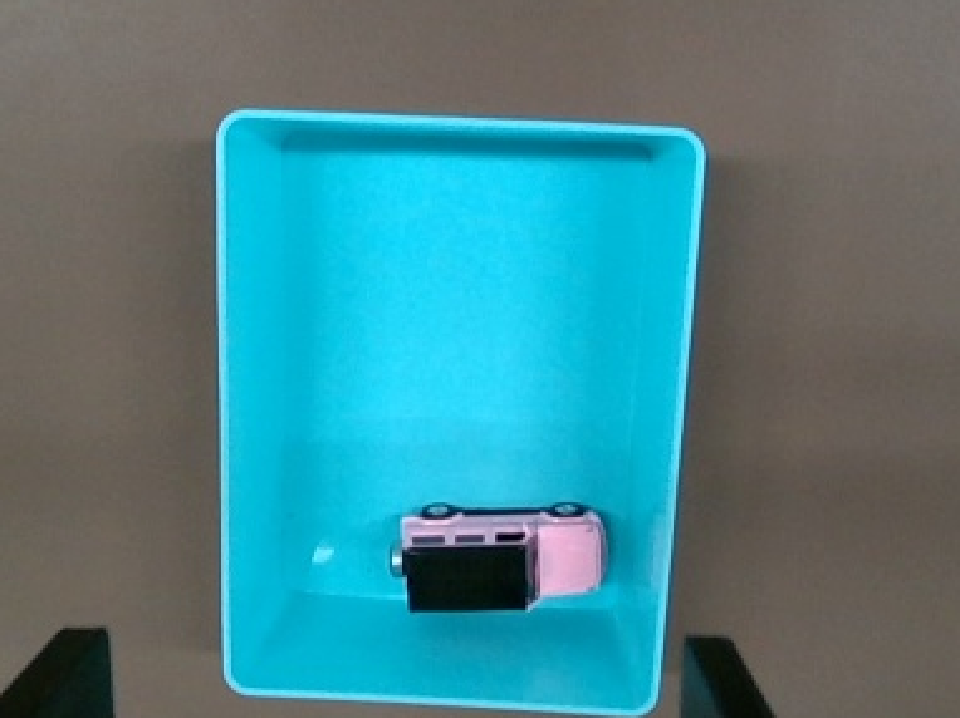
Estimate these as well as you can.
lateral and vertical TCP move to the turquoise bin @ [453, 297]: Right: 0.2 inches, up: 0.6 inches.
remaining fingertip advance to the turquoise bin: 16.4 inches.
